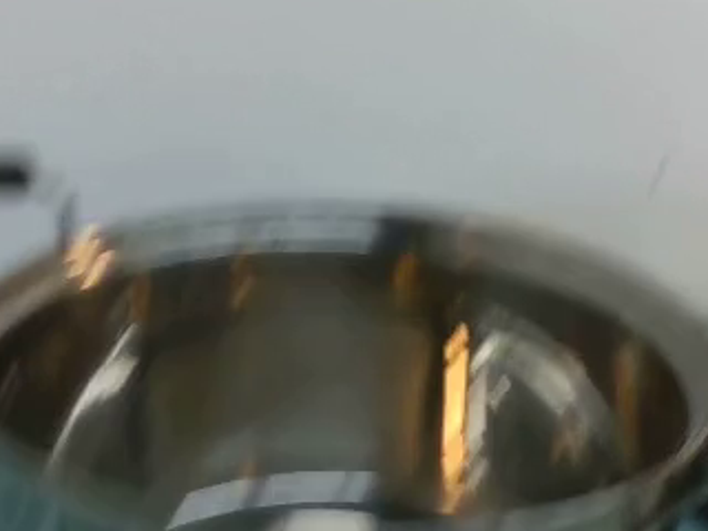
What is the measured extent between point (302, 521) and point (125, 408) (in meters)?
0.085

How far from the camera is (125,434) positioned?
50.3 cm

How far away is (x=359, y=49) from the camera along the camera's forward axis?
637 millimetres

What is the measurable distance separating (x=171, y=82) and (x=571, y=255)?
210mm

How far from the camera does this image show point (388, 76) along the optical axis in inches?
25.52

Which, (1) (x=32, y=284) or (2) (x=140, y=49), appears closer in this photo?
(1) (x=32, y=284)

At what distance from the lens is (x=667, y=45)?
2.296 feet

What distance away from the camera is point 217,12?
60.5 cm

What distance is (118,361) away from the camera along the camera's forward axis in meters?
0.502

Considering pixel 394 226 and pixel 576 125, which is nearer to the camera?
pixel 394 226

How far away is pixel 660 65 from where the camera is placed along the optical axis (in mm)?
704

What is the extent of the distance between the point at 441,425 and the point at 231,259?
0.108 m

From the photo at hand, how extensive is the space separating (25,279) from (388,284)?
0.149m

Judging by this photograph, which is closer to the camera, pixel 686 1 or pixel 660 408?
pixel 660 408

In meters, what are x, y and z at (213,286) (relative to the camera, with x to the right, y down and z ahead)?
(-0.055, 0.008, 0.529)

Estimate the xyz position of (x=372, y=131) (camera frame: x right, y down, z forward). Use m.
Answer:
(0.009, -0.065, 0.657)

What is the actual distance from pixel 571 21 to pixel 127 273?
286mm

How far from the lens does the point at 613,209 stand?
0.735 metres

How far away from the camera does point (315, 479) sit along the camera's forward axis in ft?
1.785

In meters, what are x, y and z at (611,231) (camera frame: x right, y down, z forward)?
(0.144, -0.019, 0.742)

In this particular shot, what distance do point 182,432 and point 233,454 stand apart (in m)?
0.025
